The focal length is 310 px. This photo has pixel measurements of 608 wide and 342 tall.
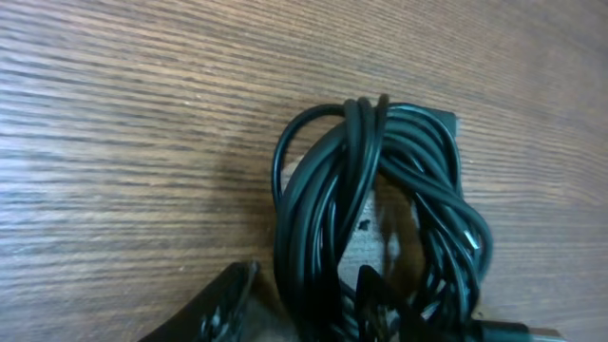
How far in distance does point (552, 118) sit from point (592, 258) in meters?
0.098

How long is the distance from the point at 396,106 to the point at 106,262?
4.25 inches

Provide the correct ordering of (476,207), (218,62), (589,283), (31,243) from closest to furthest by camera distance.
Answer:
(31,243) < (218,62) < (476,207) < (589,283)

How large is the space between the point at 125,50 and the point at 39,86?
2.4 centimetres

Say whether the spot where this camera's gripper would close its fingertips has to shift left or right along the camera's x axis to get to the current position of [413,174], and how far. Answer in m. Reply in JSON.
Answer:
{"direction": "right", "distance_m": 0.041}

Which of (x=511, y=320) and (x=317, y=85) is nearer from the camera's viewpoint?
(x=317, y=85)

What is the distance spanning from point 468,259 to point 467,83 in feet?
0.301

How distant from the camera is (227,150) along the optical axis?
10.3 cm

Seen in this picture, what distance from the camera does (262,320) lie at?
104 mm

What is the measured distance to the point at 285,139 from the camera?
11.0 centimetres

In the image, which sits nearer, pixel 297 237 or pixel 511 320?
pixel 297 237

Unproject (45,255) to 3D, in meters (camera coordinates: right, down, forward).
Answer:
(-0.068, 0.022, 0.080)

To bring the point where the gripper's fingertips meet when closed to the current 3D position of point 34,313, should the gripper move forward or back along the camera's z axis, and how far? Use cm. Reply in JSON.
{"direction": "back", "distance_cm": 1.7}

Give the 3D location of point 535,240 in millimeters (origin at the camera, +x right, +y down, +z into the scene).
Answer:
(133, 40, 175)

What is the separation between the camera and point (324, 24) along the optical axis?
12.2 cm

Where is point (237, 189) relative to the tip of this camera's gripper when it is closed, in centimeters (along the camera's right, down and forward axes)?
(-2.2, -2.8, 0.8)

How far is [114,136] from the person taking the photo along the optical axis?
8.9 cm

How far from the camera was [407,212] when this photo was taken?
0.135 m

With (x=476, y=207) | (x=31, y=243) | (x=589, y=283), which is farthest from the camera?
(x=589, y=283)

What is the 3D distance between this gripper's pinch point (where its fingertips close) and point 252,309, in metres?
0.022

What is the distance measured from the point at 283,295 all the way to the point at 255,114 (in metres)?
0.061

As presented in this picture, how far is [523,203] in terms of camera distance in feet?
0.566

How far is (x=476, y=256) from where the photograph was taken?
0.393ft

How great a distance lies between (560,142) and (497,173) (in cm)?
6.8

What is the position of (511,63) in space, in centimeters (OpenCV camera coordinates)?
(11.9, -6.2, 17.5)

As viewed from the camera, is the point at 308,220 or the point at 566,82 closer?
the point at 308,220

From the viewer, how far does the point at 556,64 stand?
19.6cm
